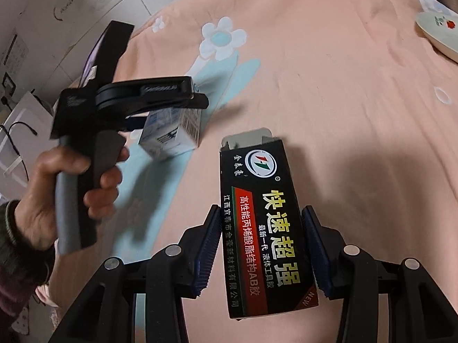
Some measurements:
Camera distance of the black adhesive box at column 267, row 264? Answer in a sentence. The black adhesive box at column 267, row 264 sits 91 mm from the camera.
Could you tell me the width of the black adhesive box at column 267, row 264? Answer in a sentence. The true width of the black adhesive box at column 267, row 264 is 40 mm.
